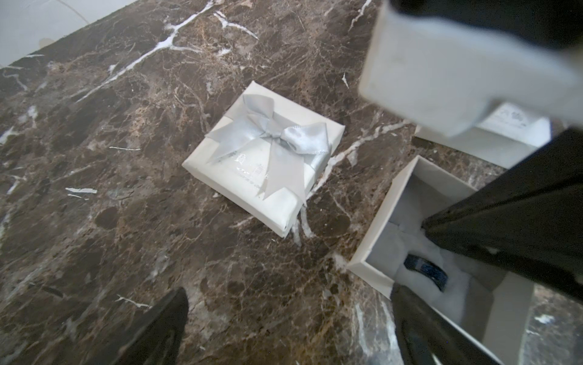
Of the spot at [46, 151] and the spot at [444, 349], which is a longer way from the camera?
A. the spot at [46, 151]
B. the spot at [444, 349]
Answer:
A
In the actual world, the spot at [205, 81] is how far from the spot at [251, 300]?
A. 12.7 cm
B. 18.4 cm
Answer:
B
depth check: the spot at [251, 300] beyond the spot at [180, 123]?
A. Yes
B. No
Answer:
B
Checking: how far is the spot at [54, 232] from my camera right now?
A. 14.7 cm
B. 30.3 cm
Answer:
A
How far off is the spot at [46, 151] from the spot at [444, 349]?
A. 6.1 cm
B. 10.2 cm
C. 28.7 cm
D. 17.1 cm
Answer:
C
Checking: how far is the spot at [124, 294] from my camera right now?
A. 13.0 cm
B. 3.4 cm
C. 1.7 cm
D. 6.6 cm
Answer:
A
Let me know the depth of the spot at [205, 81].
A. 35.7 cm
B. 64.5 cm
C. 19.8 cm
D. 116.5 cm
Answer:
C
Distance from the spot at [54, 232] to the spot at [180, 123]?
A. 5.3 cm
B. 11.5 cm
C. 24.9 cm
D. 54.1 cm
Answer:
B
